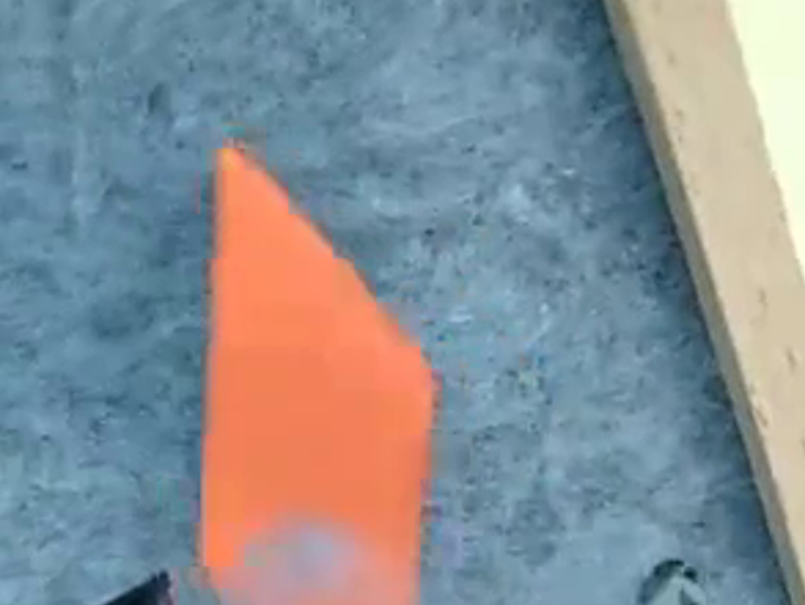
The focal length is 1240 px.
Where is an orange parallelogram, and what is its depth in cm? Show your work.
Position in the image: (314, 452)
Opposite edges: (201, 437), (429, 445)
Size in pixels = √((429 - 201)² + (445 - 437)²) = 228 px
Real size ≈ 2.6 cm
Distance = focal length × real size / size in pixels = 1240 × 2.6 / 228 = 14.1 cm
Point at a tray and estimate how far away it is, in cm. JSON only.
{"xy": [729, 215], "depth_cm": 12.8}
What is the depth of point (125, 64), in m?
0.131
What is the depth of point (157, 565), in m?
0.153
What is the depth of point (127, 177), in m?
0.136
